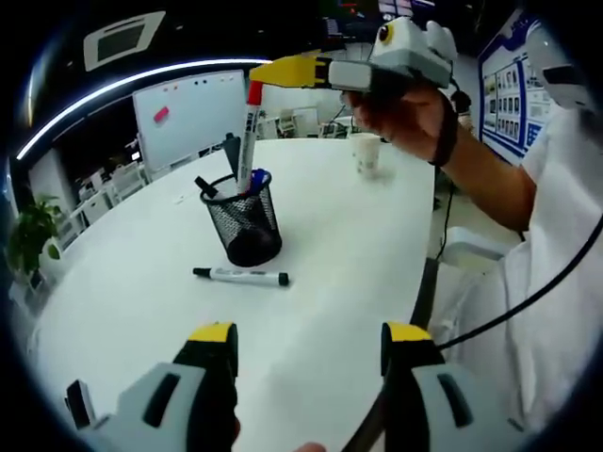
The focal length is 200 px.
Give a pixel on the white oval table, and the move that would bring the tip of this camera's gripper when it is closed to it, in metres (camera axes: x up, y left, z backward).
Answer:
[339, 282], offset (-0.008, -0.035, -0.083)

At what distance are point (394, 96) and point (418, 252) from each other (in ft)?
0.604

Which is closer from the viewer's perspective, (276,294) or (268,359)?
(268,359)

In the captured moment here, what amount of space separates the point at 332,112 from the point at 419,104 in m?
3.259

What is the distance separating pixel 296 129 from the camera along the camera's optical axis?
4335mm

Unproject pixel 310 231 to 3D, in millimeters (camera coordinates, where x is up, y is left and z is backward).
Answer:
(-3, -2, -291)

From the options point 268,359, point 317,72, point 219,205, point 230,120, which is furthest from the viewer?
point 230,120

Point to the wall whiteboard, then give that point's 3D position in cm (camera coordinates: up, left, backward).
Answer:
[187,115], at (77.0, 82.8, -99.5)

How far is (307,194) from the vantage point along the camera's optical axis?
1.290 ft

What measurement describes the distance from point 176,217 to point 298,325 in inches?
15.55

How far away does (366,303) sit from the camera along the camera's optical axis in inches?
7.11

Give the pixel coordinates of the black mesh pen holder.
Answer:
(247, 222)

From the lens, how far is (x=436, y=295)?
0.265 metres

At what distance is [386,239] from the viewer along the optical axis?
0.254m

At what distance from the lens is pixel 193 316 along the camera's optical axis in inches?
7.18

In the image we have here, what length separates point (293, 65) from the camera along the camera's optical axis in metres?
0.115

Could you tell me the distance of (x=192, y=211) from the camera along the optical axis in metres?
0.408

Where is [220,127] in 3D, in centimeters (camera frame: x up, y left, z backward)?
(75.6, 65.7, -123.8)

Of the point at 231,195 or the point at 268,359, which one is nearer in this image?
the point at 268,359

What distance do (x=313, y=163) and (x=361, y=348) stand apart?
515 mm
